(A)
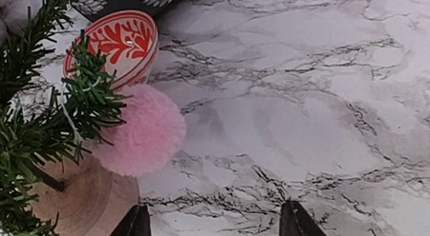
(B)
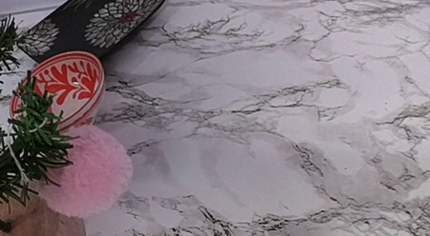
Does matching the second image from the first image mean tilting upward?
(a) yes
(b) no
(a)
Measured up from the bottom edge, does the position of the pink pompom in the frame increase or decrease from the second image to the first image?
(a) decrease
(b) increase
(b)
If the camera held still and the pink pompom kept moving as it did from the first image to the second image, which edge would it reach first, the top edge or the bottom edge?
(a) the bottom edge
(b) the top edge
(a)
